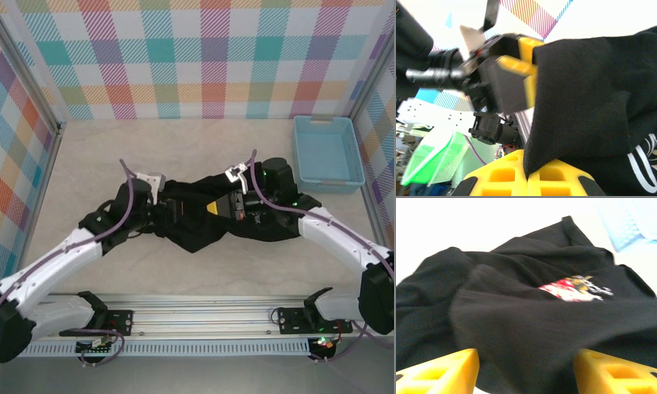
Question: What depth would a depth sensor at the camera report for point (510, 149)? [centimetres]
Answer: Roughly 51.1 cm.

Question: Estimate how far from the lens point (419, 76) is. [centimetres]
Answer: Roughly 20.9 cm.

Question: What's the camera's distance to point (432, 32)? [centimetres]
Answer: Roughly 55.4 cm.

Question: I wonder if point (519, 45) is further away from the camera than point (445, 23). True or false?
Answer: False.

